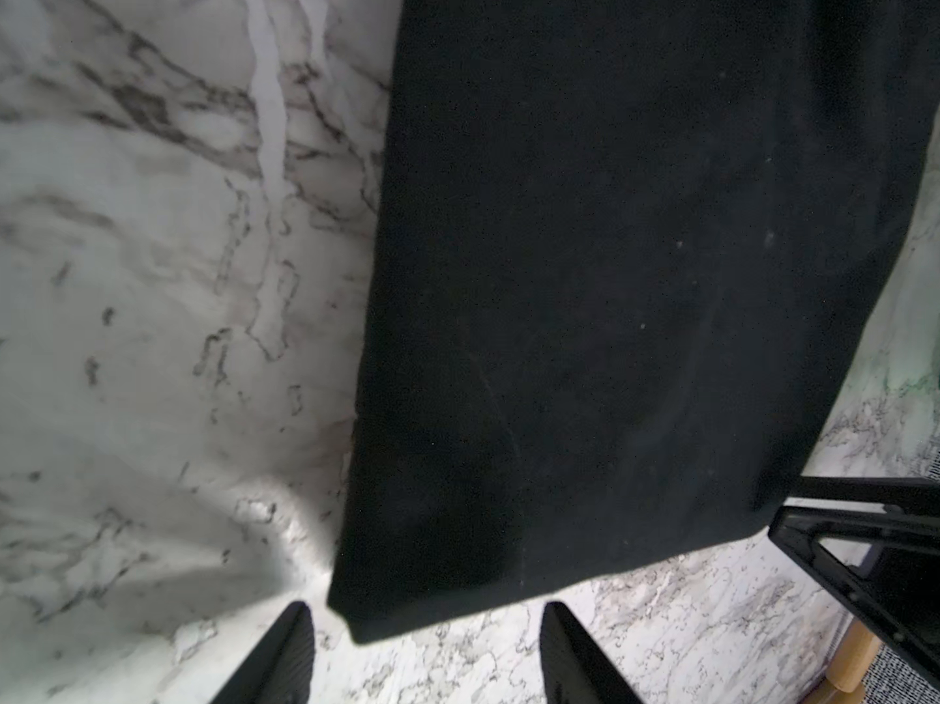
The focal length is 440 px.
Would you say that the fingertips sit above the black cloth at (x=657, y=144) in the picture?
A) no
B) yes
A)
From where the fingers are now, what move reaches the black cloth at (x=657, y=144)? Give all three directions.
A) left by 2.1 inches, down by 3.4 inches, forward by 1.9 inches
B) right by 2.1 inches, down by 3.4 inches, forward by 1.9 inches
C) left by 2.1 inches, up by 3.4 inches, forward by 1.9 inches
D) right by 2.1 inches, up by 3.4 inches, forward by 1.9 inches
D)
